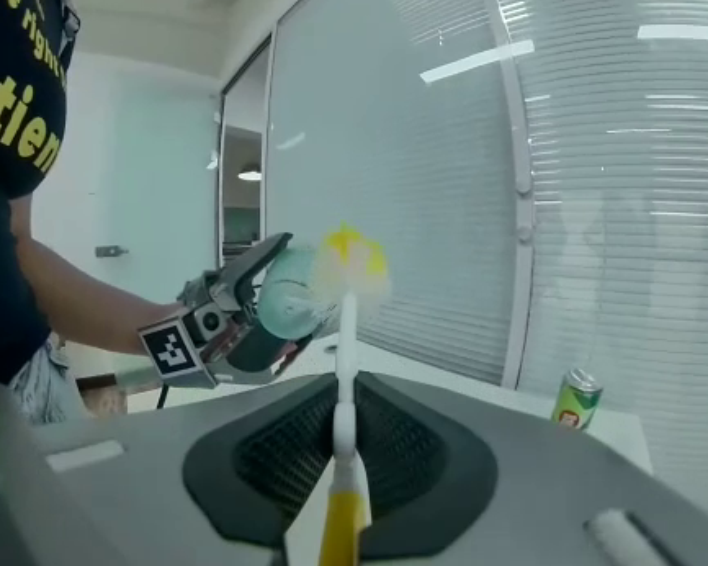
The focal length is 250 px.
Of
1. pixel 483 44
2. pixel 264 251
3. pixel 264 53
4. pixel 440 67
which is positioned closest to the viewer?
pixel 264 251

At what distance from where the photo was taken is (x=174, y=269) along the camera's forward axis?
1.718m

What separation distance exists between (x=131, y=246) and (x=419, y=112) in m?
2.076

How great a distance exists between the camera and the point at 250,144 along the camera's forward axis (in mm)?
1946

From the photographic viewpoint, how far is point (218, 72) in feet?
4.892

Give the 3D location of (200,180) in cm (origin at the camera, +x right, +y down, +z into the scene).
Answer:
(-128.4, -82.6, 172.1)

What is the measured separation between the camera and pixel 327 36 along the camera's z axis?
722 millimetres

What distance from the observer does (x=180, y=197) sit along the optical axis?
164.1 cm

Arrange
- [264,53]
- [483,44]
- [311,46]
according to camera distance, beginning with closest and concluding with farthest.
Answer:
[483,44], [311,46], [264,53]

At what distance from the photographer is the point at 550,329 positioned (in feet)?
1.462

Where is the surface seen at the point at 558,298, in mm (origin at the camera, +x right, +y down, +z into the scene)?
(421, 42, 427)

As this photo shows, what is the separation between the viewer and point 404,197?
0.643 m

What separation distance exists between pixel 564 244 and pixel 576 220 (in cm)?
5.4

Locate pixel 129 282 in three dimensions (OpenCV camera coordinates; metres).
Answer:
(-1.704, 0.040, 1.481)

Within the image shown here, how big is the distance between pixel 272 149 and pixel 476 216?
3.360 ft

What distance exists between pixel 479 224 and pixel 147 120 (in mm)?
2334

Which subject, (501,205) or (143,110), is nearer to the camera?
(501,205)

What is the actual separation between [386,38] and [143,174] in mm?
1922

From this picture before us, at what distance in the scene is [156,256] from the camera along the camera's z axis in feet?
5.234

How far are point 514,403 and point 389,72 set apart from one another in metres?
0.917

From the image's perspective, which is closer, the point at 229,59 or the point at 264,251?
the point at 264,251

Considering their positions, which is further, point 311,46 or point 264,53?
point 264,53

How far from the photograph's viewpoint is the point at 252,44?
1154 millimetres
